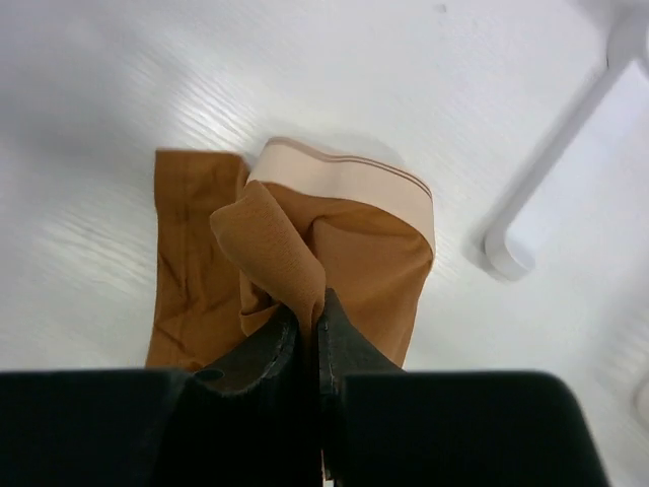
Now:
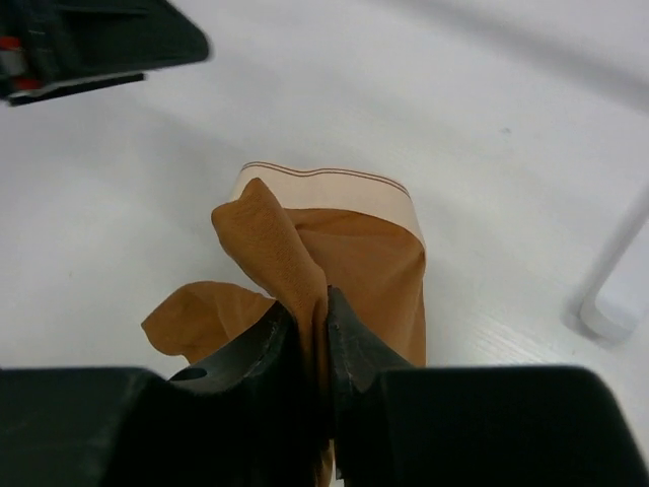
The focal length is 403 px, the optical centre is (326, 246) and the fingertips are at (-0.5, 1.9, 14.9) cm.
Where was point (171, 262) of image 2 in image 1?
out of view
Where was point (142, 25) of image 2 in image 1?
out of view
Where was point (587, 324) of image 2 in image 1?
[492, 261]
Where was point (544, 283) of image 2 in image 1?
[454, 212]
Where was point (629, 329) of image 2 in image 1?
[528, 269]
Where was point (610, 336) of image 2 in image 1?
[511, 275]
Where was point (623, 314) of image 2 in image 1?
[525, 252]
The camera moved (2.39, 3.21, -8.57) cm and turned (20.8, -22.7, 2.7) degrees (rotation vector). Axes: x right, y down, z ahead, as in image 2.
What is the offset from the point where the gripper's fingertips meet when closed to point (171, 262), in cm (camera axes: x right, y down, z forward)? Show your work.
In image 1: out of view, so can't triangulate
Depth ≈ 35.1 cm
Right of the camera = (x − centre x) × depth / focal length = (171 − 326) × 35.1 / 403 = -13.5 cm
Down from the camera = (y − centre y) × depth / focal length = (262 − 246) × 35.1 / 403 = 1.4 cm
From the fingertips = (right, down, depth) − fingertips = (-13.5, 1.4, 35.1) − (-0.5, 1.9, 14.9) = (-13.0, -0.5, 20.2) cm
Would closing now pinch that exact spot? no
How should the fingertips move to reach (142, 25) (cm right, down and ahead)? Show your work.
In image 1: out of view, so can't triangulate
Depth ≈ 18.0 cm
Right of the camera ≈ -8.4 cm
Down from the camera ≈ -10.0 cm
From the fingertips = (right, down, depth) − fingertips = (-8.4, -10.0, 18.0) − (-0.5, 1.9, 14.9) = (-7.9, -11.9, 3.1) cm
Would closing now pinch that exact spot? no
